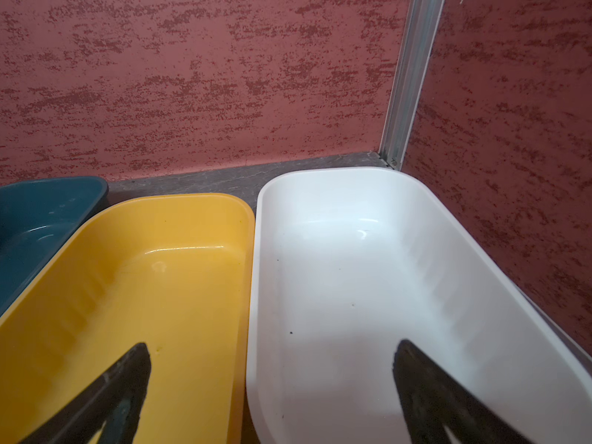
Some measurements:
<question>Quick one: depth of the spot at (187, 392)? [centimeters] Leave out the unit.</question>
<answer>17.5</answer>
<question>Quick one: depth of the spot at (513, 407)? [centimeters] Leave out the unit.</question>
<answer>18.5</answer>
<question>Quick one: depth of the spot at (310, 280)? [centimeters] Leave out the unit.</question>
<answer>25.4</answer>
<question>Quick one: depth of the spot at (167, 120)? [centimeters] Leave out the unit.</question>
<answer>39.0</answer>
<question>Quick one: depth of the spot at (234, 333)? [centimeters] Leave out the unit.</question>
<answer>20.6</answer>
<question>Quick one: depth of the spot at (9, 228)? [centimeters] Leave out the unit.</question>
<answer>27.1</answer>
